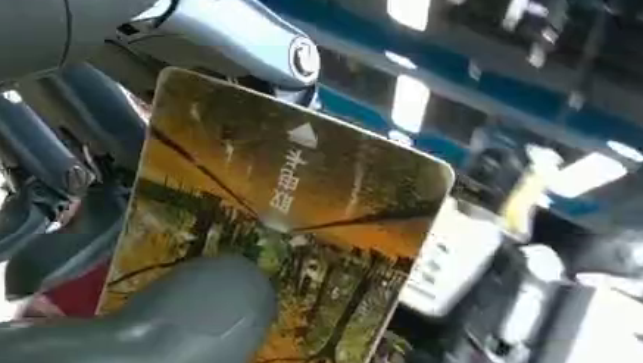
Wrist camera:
Please tell me the depth of the surface at <505, 338> as seen from the camera. Answer in cm. Answer in JSON.
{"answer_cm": 196}
Depth to the surface at <493, 215>, please. Answer in cm. Answer in JSON.
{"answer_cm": 213}
In this image, is the surface at <514, 335> over 100 cm away from the camera? Answer in JSON.
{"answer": true}
what's the real distance the surface at <424, 315> to the surface at <445, 250>
Answer in cm. Answer in JSON.
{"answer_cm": 22}
Estimate the distance from the camera to the surface at <501, 302>. Answer in cm. Answer in JSON.
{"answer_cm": 200}
